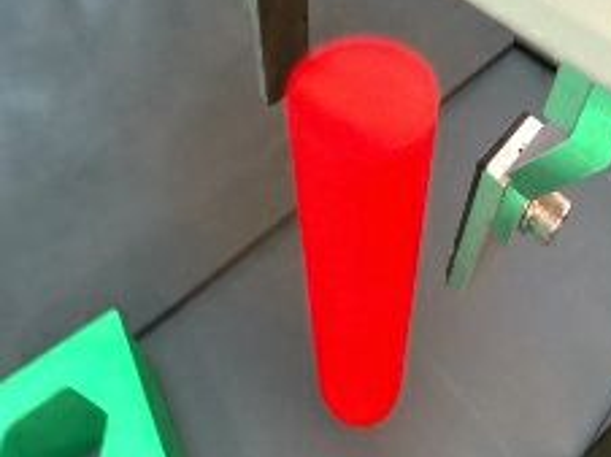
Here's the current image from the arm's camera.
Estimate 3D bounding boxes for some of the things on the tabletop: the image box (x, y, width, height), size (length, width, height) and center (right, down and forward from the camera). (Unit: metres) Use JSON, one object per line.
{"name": "red cylinder", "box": [287, 38, 151, 389], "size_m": [0.047, 0.046, 0.154], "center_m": [0.025, 0.020, 0.193]}

